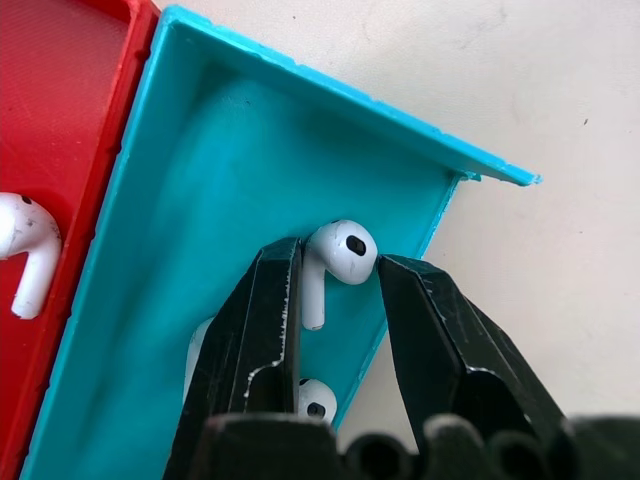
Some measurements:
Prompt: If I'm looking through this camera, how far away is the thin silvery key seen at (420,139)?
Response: I can't find the thin silvery key in this picture.

Prompt: Give the pixel coordinates of the blue tray.
Response: (251,161)

Prompt: Work out how far the earbud seen at (334,262) is from the camera's viewpoint.
Response: 9.1 cm.

Prompt: Checking: how far is the point at (86,305) from my camera right now?
Response: 7.5 cm.

